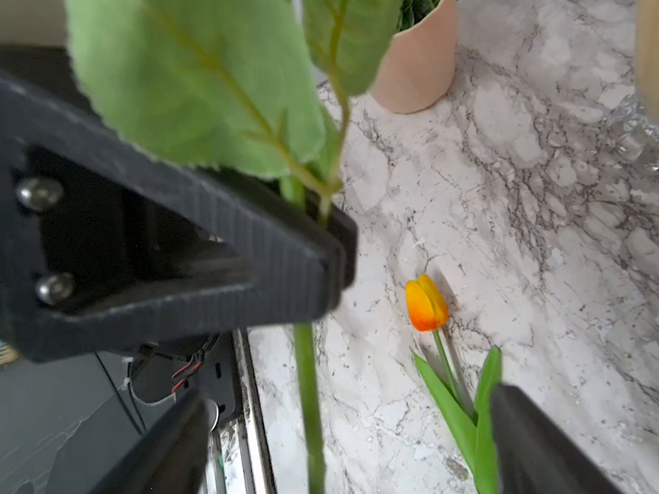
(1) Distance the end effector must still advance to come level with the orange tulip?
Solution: About 18.9 cm, forward only.
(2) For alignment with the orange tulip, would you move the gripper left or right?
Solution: Confirmed: right.
